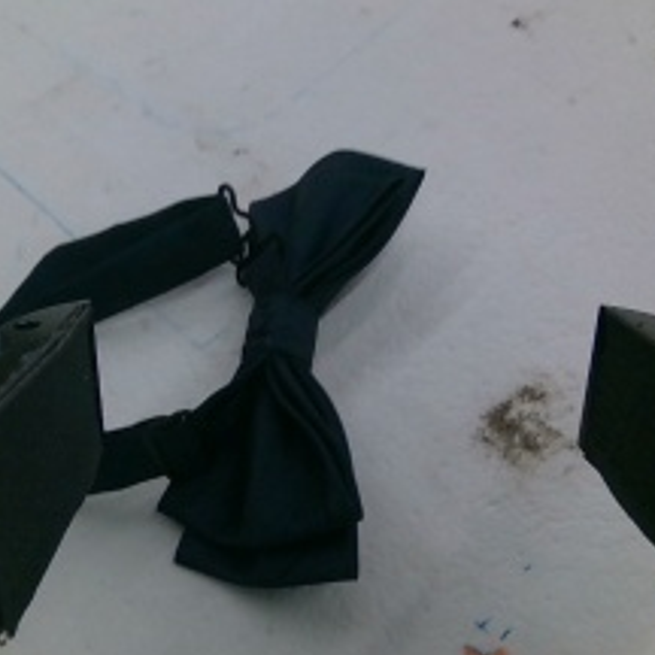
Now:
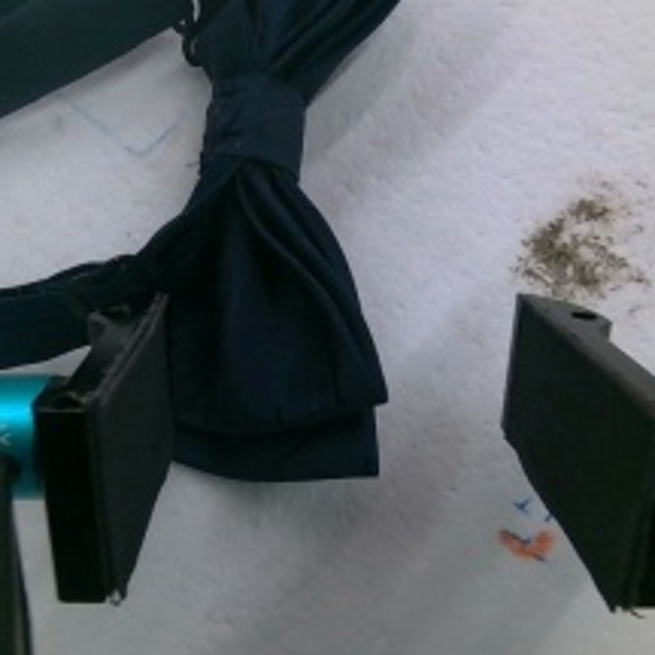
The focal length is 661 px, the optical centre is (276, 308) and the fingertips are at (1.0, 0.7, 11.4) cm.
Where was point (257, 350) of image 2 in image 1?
[274, 485]
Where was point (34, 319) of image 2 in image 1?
[123, 455]
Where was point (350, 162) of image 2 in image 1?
[352, 356]
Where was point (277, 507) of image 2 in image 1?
[286, 618]
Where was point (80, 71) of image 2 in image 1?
[163, 288]
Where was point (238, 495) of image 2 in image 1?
[256, 605]
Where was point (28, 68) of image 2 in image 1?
[130, 286]
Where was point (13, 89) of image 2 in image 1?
[117, 299]
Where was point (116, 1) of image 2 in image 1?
[193, 245]
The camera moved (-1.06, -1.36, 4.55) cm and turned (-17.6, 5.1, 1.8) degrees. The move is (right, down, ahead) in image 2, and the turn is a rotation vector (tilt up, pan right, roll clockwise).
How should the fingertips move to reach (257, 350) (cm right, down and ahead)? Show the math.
Same point in image 1: (274, 485)
Lens distortion: small
Corrected for the turn = (274, 485) rotated by (17.6, -5.1, -1.8) degrees = (218, 279)
Disparity in y = 279 − 350 = -71 px
Pixels from centre = 279 − 308 = -29 px
Depth = (focal length × move down − pixels from centre × move ahead) / disparity = (661 × (-1.36) − (-29) × 4.55) / (-71) = (-898.96 − (-131.95)) / (-71) = -767.01 / (-71) = 10.8 cm
Right of the camera = (x − centre x) × depth / focal length = (257 − 276) × 10.8 / 661 = -0.3 cm
Down from the camera = (y − centre y) × depth / focal length = (350 − 308) × 10.8 / 661 = 0.7 cm
Offset = (right, down, depth) − fingertips = (-0.3, 0.7, 10.8) − (1.0, 0.7, 11.4) = (-1.3, 0.0, -0.6) cm
Between the fingers? yes
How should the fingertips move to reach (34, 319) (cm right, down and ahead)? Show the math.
Same point in image 1: (123, 455)
Lens distortion: small
Corrected for the turn = (123, 455) rotated by (17.6, -5.1, -1.8) degrees = (65, 256)
Disparity in y = 256 − 319 = -63 px
Pixels from centre = 256 − 308 = -52 px
Depth = (focal length × move down − pixels from centre × move ahead) / disparity = (661 × (-1.36) − (-52) × 4.55) / (-63) = (-898.96 − (-236.6)) / (-63) = -662.36 / (-63) = 10.5 cm
Right of the camera = (x − centre x) × depth / focal length = (34 − 276) × 10.5 / 661 = -3.8 cm
Down from the camera = (y − centre y) × depth / focal length = (319 − 308) × 10.5 / 661 = 0.2 cm
Offset = (right, down, depth) − fingertips = (-3.8, 0.2, 10.5) − (1.0, 0.7, 11.4) = (-4.8, -0.5, -0.9) cm
Between the fingers? maybe
